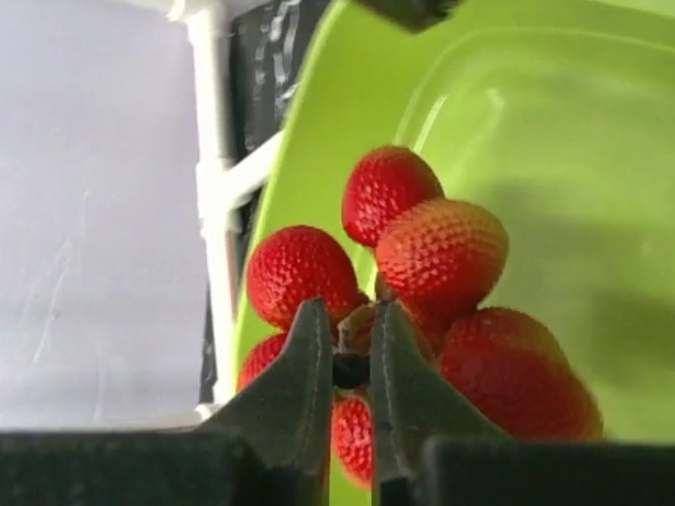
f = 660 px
Q: How far from the camera would you say pixel (x=500, y=245) is?
1: 19.3 cm
2: 64.0 cm
3: 35.1 cm
4: 10.6 cm
A: 1
Q: Pick the nearer of pixel (x=416, y=97) and pixel (x=355, y=219).
1: pixel (x=416, y=97)
2: pixel (x=355, y=219)
A: 2
Q: How far is pixel (x=46, y=192) from me, looking through this camera?
1: 31.1 cm
2: 58.5 cm
3: 109.9 cm
A: 2
Q: At what distance from the camera does pixel (x=428, y=97) appear?
1: 21.5 cm
2: 35.5 cm
A: 2
Q: Please estimate how far pixel (x=428, y=97) lies from pixel (x=46, y=192).
1: 57.1 cm
2: 38.5 cm
A: 2
